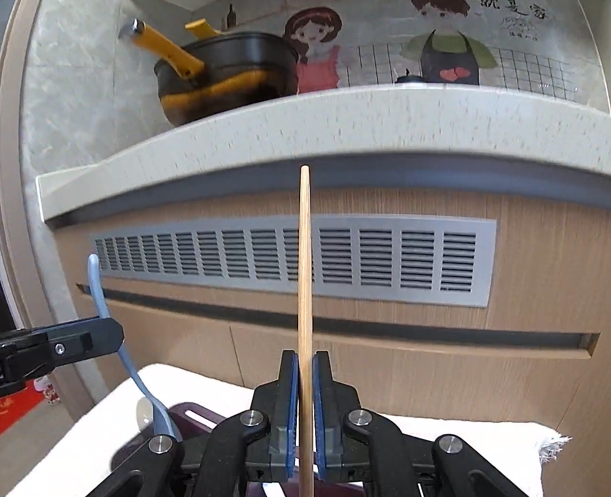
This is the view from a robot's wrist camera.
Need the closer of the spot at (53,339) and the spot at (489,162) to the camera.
The spot at (53,339)

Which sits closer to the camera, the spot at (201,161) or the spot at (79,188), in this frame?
The spot at (201,161)

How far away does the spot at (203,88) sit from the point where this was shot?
456 mm

